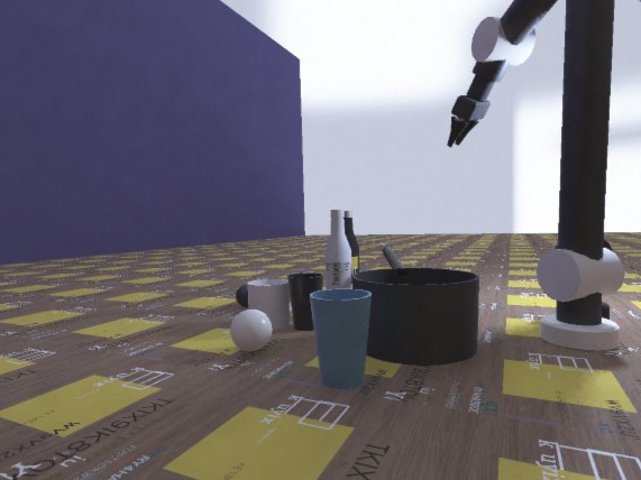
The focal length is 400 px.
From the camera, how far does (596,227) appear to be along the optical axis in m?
0.607

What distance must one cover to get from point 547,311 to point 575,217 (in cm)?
32.6

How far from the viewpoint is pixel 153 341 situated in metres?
0.725

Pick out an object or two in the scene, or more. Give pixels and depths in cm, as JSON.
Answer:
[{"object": "pot", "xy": [420, 313], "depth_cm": 56.1}, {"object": "ball", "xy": [250, 330], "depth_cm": 62.3}, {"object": "cup", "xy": [341, 335], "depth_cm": 48.4}]

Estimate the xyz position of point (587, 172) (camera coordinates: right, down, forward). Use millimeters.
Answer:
(401, -102, 602)

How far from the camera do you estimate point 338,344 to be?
486 millimetres

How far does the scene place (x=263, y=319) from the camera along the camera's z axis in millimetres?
641

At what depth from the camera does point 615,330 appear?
601 mm

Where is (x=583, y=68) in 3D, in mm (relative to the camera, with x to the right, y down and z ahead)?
(389, -253, 596)

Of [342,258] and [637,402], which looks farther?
[342,258]

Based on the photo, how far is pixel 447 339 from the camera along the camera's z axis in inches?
22.29

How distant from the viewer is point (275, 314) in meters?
0.778

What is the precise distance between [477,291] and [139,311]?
780 millimetres

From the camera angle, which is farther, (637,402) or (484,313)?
(484,313)

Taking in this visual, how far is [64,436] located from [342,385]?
297 mm

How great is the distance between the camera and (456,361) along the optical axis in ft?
1.882

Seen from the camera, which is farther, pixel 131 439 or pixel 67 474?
pixel 131 439

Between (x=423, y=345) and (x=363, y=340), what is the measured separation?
0.117 metres
